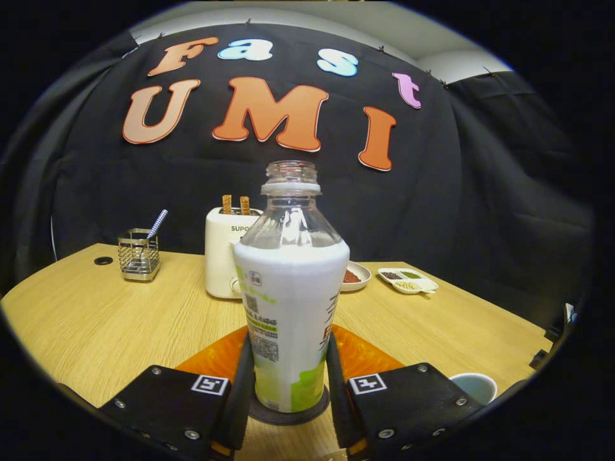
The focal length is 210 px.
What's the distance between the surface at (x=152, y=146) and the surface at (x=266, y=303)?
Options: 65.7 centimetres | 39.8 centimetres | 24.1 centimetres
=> 65.7 centimetres
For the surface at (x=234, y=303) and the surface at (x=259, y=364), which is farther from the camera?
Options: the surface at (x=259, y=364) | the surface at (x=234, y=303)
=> the surface at (x=234, y=303)
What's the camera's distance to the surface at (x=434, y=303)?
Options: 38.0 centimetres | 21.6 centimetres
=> 38.0 centimetres
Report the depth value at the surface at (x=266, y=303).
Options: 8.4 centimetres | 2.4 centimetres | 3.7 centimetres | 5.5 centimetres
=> 8.4 centimetres
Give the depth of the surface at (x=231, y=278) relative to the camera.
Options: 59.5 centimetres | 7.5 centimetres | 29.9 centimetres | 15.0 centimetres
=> 29.9 centimetres
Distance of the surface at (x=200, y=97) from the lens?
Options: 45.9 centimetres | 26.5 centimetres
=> 45.9 centimetres
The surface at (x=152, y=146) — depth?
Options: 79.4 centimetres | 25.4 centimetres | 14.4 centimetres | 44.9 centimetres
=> 44.9 centimetres
